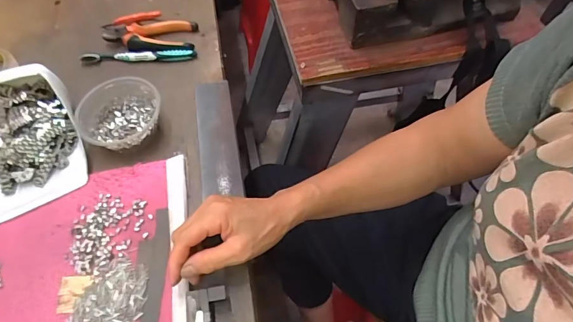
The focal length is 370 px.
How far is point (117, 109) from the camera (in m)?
0.46
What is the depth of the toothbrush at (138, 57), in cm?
59.1
